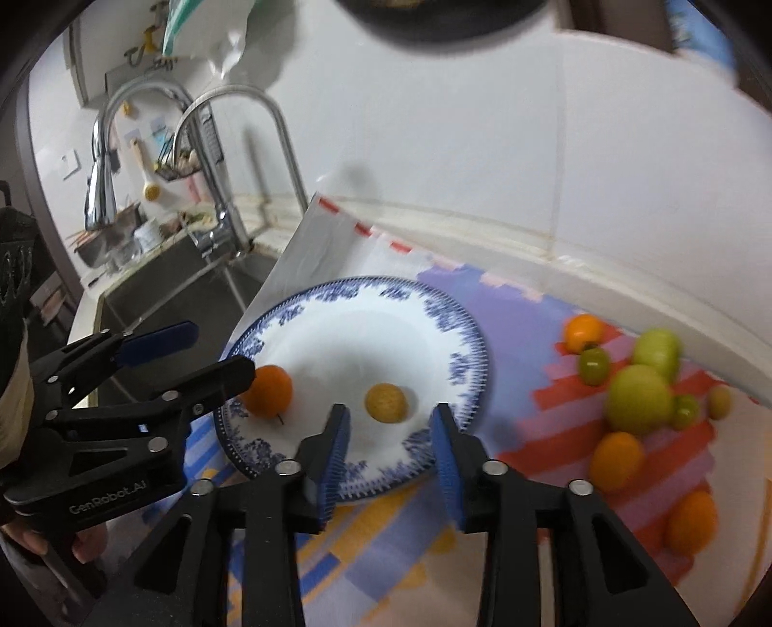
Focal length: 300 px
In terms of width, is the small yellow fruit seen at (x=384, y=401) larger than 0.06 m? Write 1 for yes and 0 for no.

0

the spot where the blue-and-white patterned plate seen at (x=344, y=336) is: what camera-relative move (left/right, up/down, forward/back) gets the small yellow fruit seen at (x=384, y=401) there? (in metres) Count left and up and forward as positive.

(0.037, 0.040, 0.077)

